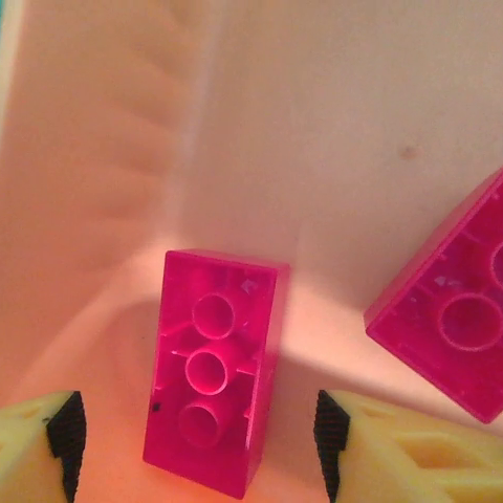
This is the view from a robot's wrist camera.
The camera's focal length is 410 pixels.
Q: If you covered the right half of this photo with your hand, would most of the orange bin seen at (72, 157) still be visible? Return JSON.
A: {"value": "yes"}
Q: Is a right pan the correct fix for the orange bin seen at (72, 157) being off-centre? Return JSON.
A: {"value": "no"}
